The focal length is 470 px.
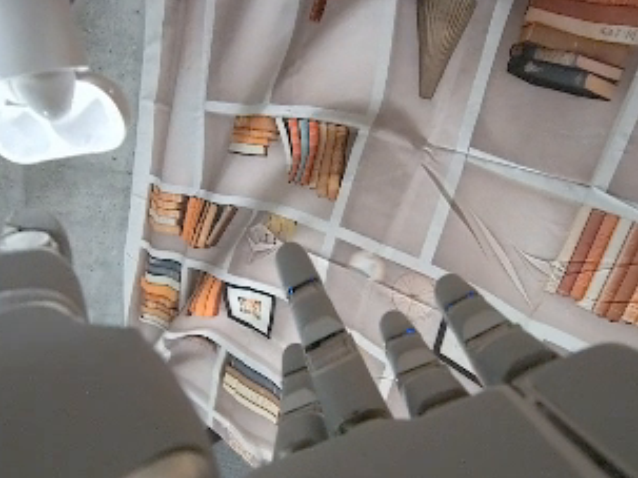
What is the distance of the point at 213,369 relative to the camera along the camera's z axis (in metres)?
0.955

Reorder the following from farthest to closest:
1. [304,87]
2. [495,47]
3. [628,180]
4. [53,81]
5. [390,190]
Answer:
[304,87], [390,190], [495,47], [628,180], [53,81]

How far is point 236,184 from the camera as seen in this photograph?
887mm

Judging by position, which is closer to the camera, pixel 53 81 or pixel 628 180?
pixel 53 81

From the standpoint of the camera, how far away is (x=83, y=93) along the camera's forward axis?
139 mm

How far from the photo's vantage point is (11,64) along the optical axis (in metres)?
0.125

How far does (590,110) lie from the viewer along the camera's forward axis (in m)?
0.575

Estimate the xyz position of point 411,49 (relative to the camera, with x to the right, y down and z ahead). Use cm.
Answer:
(12.5, -23.4, 68.7)

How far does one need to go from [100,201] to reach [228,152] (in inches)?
15.79

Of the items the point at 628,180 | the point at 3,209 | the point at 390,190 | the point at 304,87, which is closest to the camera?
the point at 628,180

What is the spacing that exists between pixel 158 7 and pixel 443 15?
1.960 feet

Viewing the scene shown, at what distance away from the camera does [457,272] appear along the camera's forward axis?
662mm

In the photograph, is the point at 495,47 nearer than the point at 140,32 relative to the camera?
Yes

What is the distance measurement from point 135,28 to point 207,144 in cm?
29.4

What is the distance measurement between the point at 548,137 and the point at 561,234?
0.108 meters

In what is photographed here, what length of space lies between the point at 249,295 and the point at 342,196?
25.7 centimetres

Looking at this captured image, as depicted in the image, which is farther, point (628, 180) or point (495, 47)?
point (495, 47)

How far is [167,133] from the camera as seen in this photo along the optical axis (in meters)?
0.981

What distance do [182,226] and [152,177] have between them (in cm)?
12.4

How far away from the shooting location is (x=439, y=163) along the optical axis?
67.8cm

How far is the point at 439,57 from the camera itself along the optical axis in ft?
2.182

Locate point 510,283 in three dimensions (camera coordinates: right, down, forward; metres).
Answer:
(0.247, 0.056, 0.621)

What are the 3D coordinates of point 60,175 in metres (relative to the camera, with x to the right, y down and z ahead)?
(-0.556, -0.120, 0.997)
